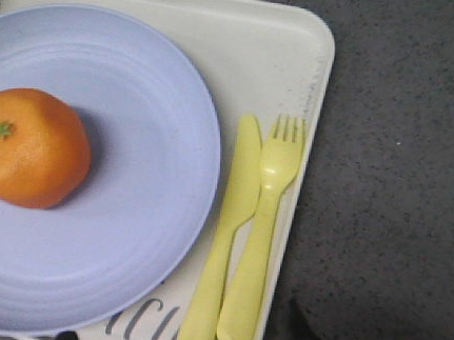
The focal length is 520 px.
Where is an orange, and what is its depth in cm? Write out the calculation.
Position in the image: (25, 141)
Edge pixels: (2, 199), (53, 96)
Span in pixels = √((53 − 2)² + (199 − 96)²) = 115 px
Real span ≈ 6.6 cm
Depth = focal length × real span ÷ span in pixels = 520 × 6.6 ÷ 115 = 29.8 cm
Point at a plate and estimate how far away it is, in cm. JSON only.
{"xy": [4, 270], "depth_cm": 33.4}
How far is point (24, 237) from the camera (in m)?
0.338
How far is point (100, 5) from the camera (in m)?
0.381
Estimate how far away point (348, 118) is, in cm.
34.1
